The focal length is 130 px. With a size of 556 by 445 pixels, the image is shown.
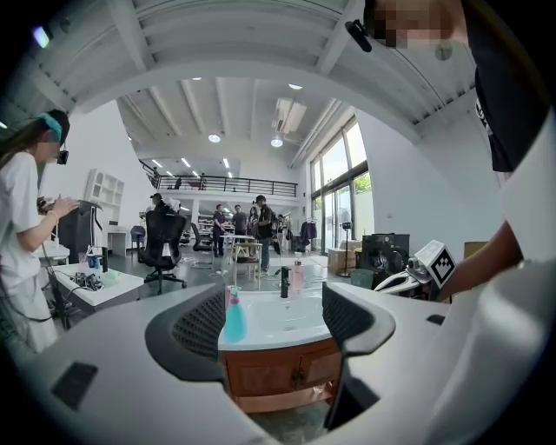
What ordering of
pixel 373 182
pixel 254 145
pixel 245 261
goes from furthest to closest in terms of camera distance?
1. pixel 254 145
2. pixel 373 182
3. pixel 245 261

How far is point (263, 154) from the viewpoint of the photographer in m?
7.107

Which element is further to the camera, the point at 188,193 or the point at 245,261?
the point at 188,193

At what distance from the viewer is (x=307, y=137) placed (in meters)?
5.166

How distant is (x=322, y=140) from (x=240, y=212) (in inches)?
177.38

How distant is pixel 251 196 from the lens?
21.661ft

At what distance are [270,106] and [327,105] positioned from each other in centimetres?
259.3

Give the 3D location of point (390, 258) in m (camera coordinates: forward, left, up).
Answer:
(1.462, -1.563, -0.531)

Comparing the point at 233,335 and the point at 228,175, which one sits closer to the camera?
the point at 233,335

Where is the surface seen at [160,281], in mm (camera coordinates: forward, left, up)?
(1326, 1575, -818)

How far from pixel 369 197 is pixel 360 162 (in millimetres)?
1057

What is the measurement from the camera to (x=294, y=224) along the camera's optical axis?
723.9cm

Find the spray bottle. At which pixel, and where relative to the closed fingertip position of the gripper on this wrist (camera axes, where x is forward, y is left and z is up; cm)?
(232, 317), offset (24.9, 15.5, -26.4)

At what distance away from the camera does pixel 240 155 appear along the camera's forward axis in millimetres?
6864

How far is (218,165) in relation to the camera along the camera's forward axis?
24.549ft

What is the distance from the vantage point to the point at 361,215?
3419 mm

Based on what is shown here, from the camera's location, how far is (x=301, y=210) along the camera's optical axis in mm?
6771

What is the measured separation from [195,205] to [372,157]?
7.350 m
